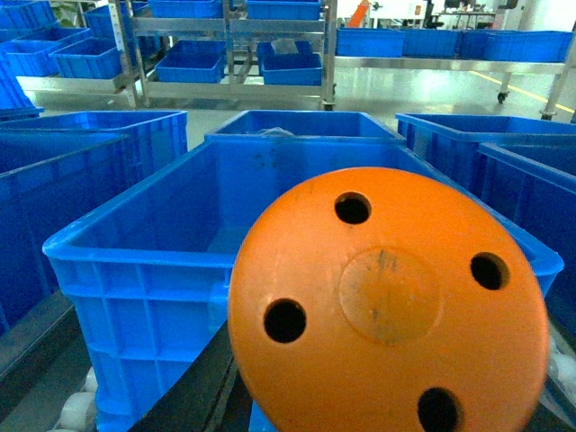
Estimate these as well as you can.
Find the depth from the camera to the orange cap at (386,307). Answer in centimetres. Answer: Approx. 6.9 centimetres.
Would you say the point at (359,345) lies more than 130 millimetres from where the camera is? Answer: No.
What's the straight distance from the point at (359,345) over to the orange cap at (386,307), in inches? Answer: Approx. 0.5 inches.
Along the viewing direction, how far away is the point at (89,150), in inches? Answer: Approx. 20.2 inches.
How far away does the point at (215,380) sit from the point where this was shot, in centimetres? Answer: Approx. 7.1 centimetres.
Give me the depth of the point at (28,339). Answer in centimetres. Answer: Approx. 34.6 centimetres.
